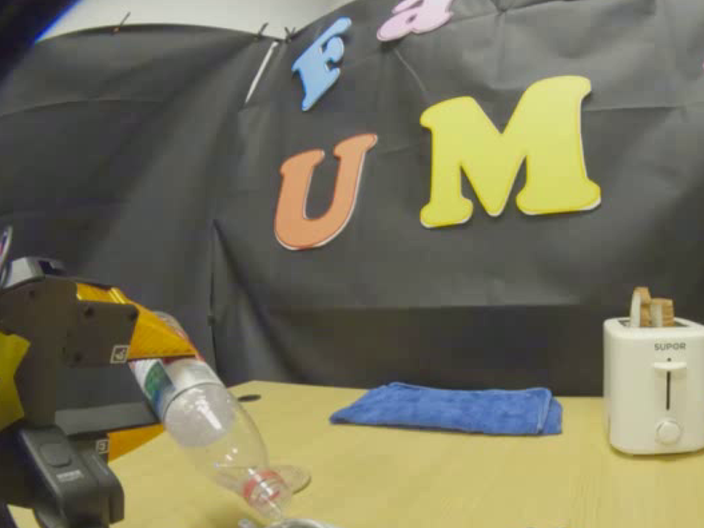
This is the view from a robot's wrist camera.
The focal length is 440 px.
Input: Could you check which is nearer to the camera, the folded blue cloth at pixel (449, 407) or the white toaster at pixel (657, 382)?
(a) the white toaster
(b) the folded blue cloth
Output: a
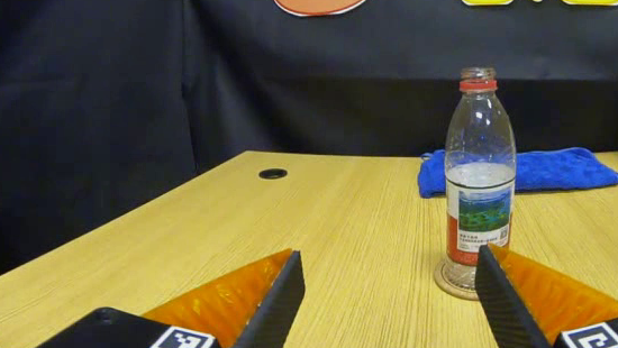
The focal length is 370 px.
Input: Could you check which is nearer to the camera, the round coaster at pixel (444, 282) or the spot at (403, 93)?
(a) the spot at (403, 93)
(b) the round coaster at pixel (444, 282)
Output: b
